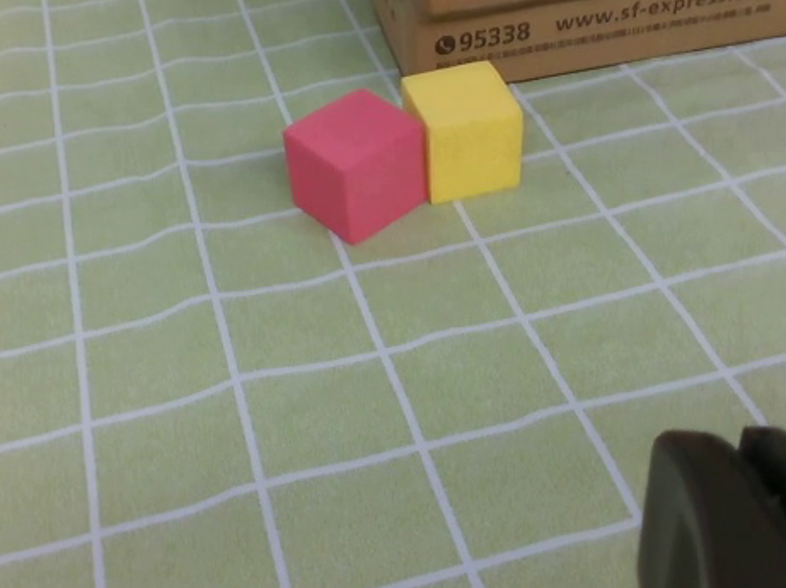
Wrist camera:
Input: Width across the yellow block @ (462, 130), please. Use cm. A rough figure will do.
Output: Approx. 4 centimetres.
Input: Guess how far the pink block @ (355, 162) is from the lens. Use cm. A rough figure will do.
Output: Approx. 37 centimetres.
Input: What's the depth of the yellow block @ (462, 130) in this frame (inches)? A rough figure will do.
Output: Approx. 15 inches.
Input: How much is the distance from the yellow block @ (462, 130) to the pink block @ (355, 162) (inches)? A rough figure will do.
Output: Approx. 2 inches.
